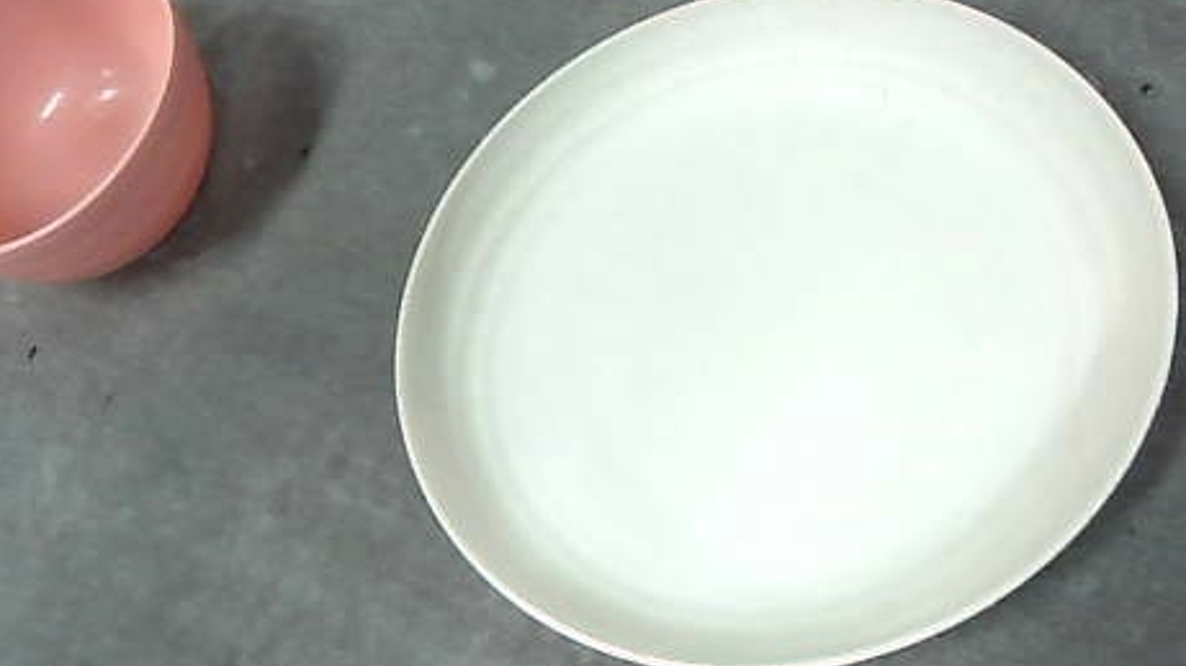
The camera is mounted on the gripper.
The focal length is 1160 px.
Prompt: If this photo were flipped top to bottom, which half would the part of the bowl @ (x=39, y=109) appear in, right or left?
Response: left

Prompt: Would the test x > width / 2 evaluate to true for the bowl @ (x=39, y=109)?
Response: no

